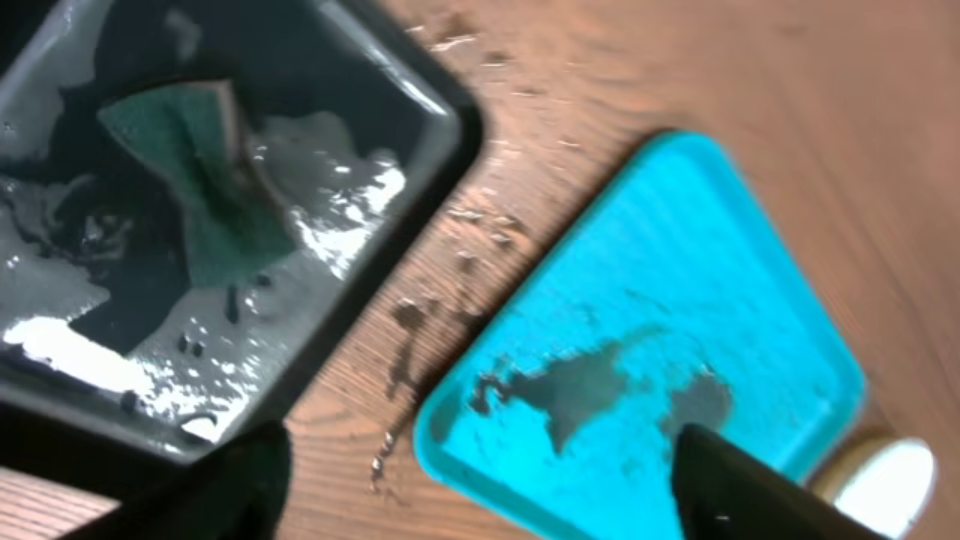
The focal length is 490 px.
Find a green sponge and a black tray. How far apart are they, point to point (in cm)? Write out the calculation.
Green sponge: pixel (174, 125), depth ≈ 22.3 cm
Black tray: pixel (311, 54), depth ≈ 24.0 cm
Offset across the image ≈ 7.0 cm
Depth offset = 24.0 − 22.3 = 1.7 cm
Total distance = √(offset across the image² + depth offset²) = √(7.0² + 1.7²) = 7.2 cm
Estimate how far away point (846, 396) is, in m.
0.496
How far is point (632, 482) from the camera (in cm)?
42.9
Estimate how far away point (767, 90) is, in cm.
35.2
